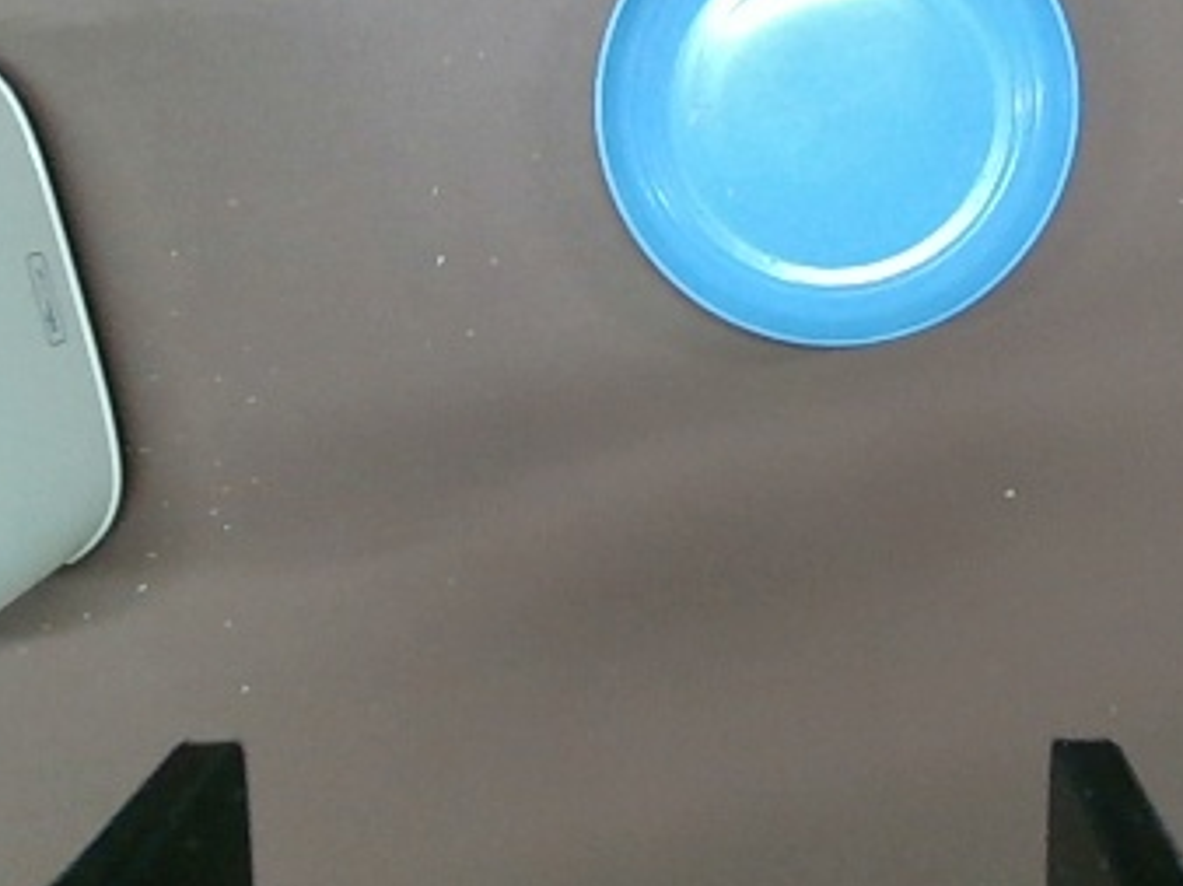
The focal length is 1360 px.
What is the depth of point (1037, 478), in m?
0.60
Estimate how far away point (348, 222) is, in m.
0.58
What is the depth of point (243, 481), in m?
0.59
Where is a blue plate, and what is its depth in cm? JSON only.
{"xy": [841, 64], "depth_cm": 56.7}
